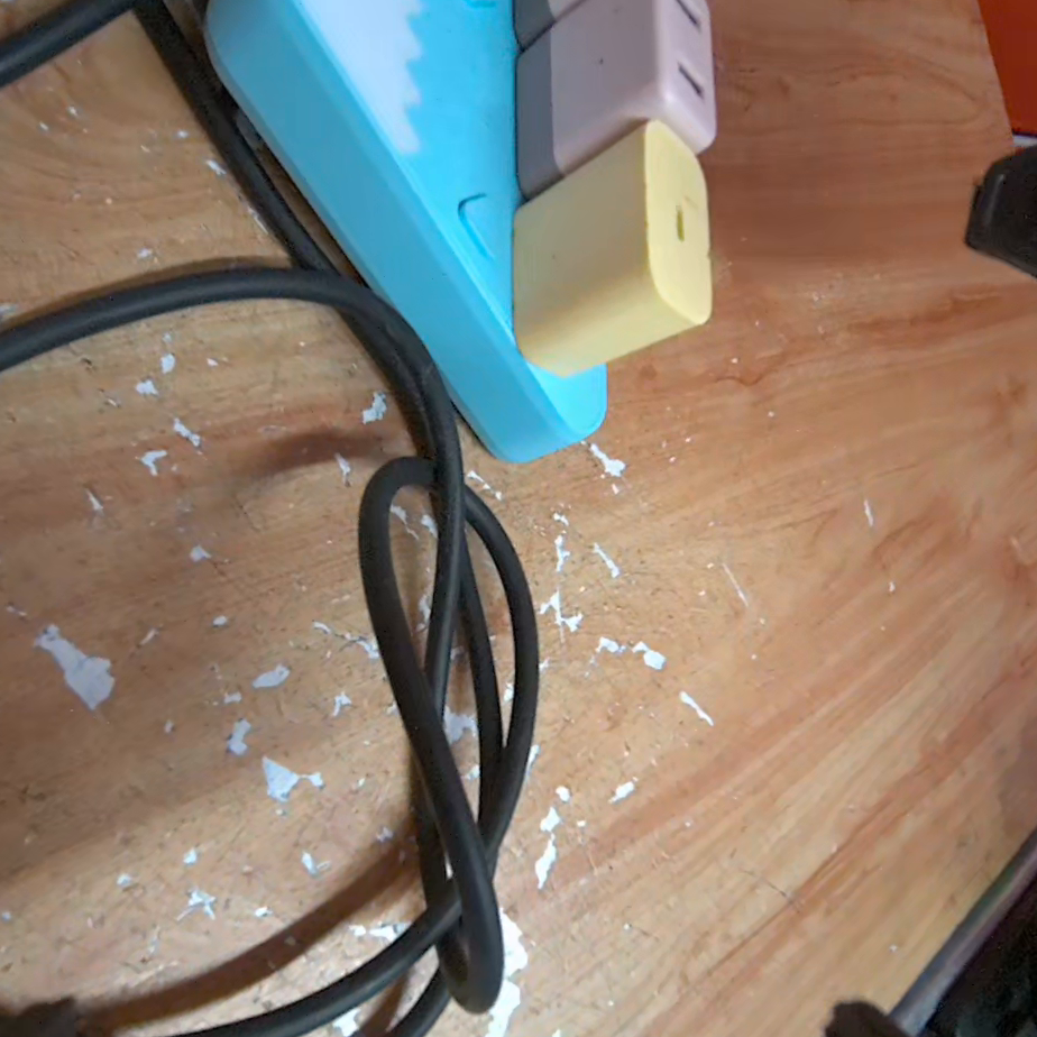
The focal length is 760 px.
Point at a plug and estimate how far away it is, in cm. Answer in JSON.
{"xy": [620, 67], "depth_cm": 18.1}
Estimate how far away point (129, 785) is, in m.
0.169
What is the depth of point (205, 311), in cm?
19.0
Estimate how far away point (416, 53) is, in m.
0.181
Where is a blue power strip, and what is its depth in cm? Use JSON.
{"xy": [365, 54], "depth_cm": 17.1}
